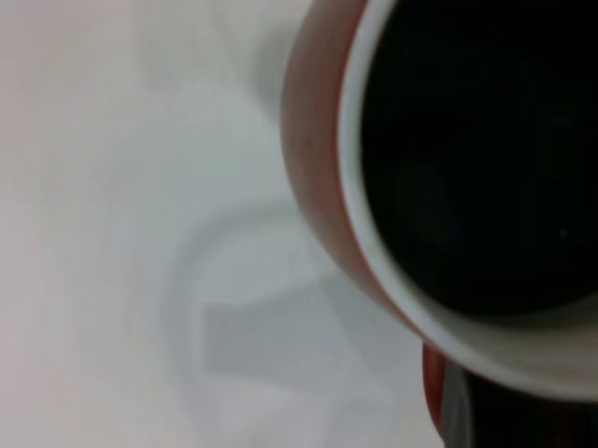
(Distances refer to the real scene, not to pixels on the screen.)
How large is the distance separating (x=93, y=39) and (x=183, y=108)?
0.032m

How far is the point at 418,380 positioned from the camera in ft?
0.653

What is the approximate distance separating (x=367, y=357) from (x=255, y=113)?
9.1cm

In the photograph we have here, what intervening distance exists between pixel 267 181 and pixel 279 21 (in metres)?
0.049

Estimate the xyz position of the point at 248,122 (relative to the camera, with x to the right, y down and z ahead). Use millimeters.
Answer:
(-14, -33, 178)

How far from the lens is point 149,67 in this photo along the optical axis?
174 millimetres

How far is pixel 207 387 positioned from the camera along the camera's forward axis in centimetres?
19.5

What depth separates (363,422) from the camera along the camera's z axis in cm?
20.1

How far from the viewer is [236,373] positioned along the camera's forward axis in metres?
0.195

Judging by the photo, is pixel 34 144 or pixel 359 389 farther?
pixel 359 389

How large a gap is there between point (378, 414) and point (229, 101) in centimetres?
11.9

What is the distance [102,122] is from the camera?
17.6 cm

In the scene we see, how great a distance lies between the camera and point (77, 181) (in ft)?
0.586

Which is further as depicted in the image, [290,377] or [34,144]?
[290,377]

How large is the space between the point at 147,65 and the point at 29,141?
0.043 meters

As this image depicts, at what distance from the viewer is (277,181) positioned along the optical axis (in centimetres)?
18.3

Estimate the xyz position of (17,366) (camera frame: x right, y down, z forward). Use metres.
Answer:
(-0.091, 0.045, 0.189)

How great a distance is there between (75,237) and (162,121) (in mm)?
46

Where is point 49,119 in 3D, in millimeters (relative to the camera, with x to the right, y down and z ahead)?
(-74, -34, 175)

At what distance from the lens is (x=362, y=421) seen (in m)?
0.201
